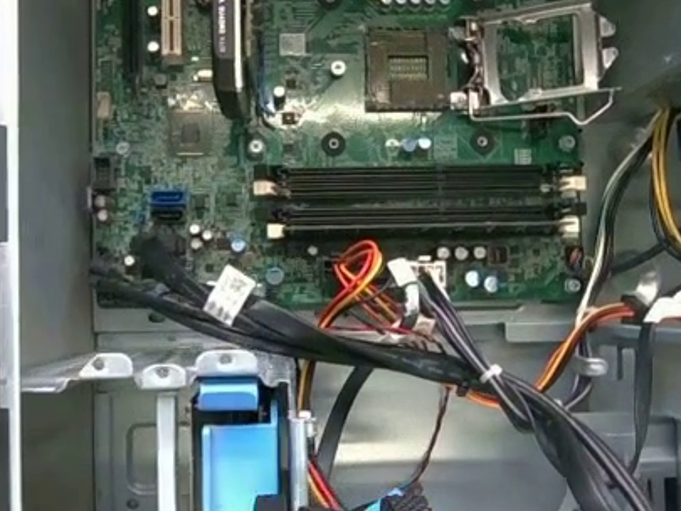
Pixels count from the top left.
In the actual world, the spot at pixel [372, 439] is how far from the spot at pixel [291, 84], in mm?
186 millimetres.

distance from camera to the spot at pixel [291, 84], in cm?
33.4 centimetres.

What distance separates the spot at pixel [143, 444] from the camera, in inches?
13.1 inches.

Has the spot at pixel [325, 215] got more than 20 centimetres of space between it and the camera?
Yes.

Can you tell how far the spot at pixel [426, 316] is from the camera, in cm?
28.6 centimetres.

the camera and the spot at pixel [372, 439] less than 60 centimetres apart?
Yes.

